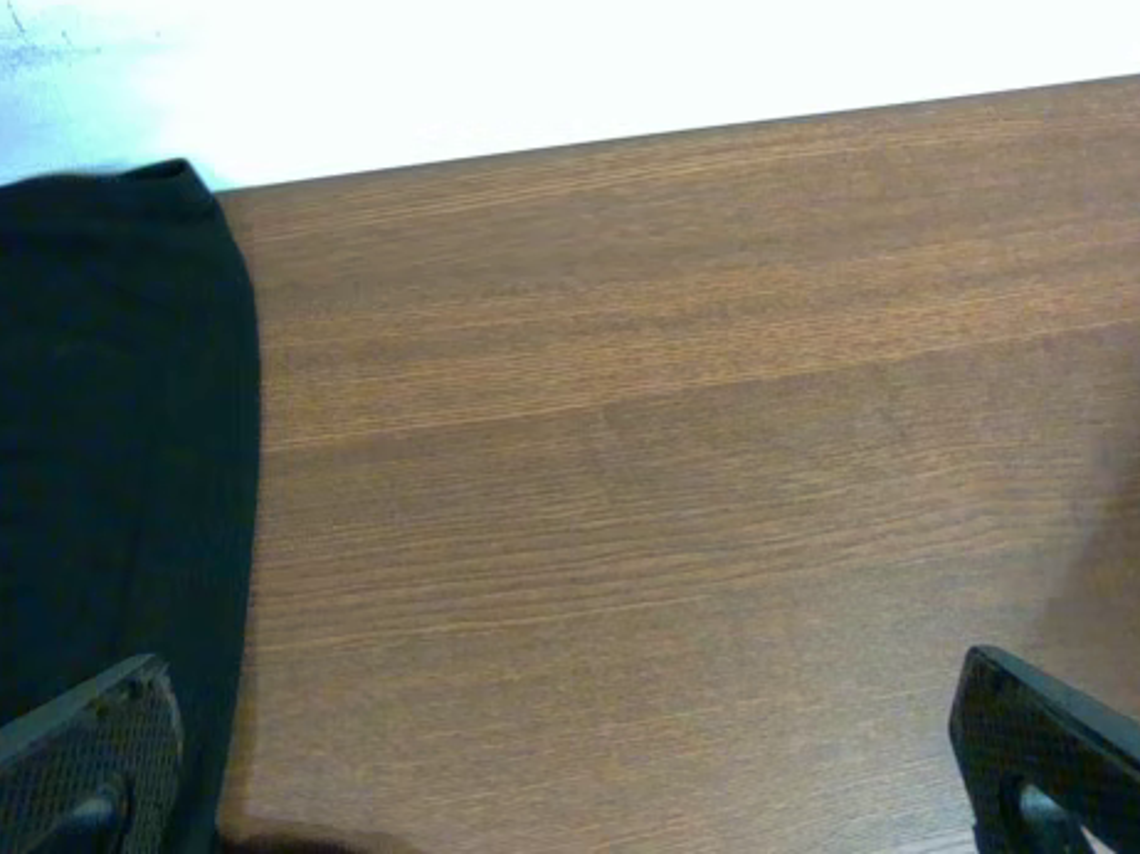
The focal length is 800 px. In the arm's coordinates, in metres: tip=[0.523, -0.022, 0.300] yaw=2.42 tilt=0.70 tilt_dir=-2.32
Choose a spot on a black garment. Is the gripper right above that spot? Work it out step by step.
Black garment: pixel (23, 327)
Where the gripper would land: (554, 628)
Offset right in the image ≈ -0.275 m
Offset up in the image ≈ 0.148 m
Image right, in the arm's axes = (cos(yaw), sin(yaw)) = (cos(2.42), sin(2.42)) = (-0.751, 0.661)
Image up, in the arm's axes = (-sin(yaw), cos(yaw)) = (-0.661, -0.751)
Move = offset right × image right + offset up × image up = -0.275 × (-0.751, 0.661) + 0.148 × (-0.661, -0.751) = (0.109, -0.293) m
Goal = tip + move = (0.523, -0.022) + (0.109, -0.293) = (0.632, -0.315) m
Length of the move = √(0.109² + (-0.293)²) = 0.313 m
Lined up (within 0.02 m)? 0.313 ≥ 0.02, so no
